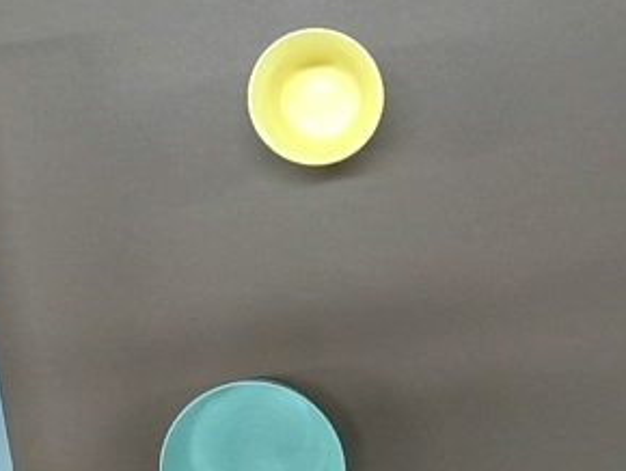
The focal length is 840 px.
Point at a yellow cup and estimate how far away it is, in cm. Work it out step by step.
Pixel: (316, 93)
Endpoints: (316, 29), (316, 165)
Span in pixels = 165 - 29 = 136 px
Physical span: about 8.2 cm
Depth = focal length * physical span / span in pixels = 840 * 8.2 / 136 = 50.6 cm
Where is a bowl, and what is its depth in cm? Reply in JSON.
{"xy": [253, 461], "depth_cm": 57.8}
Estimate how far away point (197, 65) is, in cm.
55.4
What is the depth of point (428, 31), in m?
0.546
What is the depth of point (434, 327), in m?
0.564
